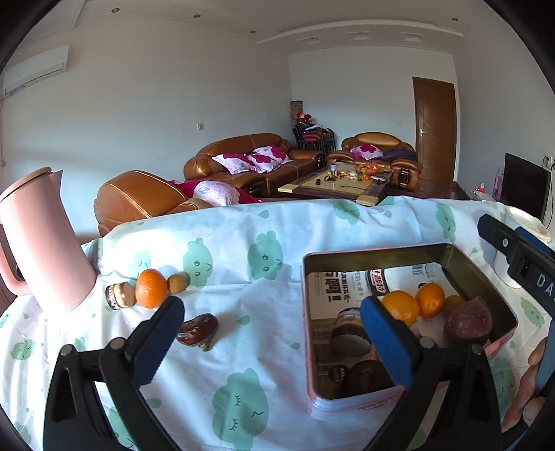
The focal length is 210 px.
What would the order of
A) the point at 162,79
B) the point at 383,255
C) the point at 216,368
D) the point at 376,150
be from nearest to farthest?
1. the point at 216,368
2. the point at 383,255
3. the point at 162,79
4. the point at 376,150

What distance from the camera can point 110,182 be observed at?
1.016 meters

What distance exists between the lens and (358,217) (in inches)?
10.28

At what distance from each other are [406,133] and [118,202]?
445.0 centimetres

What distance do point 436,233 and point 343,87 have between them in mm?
4453

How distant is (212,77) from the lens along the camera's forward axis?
231.7 cm

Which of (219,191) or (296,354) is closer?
(296,354)

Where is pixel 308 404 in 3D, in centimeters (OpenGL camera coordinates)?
(2.8, -12.4, -12.0)

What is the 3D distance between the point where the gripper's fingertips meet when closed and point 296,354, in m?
0.077

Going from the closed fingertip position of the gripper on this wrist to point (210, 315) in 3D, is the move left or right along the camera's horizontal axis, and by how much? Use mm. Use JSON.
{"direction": "left", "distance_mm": 56}

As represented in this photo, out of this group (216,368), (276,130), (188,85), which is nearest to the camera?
(216,368)

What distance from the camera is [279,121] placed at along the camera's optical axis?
12.344 ft

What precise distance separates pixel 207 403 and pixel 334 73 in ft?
15.886

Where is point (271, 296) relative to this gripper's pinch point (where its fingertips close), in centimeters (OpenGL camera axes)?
(0.1, -2.9, -9.4)

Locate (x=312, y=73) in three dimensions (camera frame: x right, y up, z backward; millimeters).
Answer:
(871, 3473, -3434)

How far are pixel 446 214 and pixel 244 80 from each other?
12.070 feet

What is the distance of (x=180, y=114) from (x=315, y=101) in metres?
2.917

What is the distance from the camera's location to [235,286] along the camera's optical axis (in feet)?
0.791

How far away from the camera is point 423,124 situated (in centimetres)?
282.7

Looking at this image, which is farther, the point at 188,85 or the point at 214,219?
the point at 188,85

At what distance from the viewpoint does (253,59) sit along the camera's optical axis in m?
2.772

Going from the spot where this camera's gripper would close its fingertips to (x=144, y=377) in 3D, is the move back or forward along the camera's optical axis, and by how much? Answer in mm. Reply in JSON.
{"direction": "back", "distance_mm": 75}

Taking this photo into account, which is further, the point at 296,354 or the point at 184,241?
the point at 184,241

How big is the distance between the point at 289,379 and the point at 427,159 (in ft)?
14.866

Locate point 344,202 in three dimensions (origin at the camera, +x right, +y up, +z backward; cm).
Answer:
(11.0, 5.3, -30.1)

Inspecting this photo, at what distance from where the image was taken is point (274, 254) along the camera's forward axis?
0.870 feet

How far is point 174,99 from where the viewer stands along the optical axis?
2.004 m
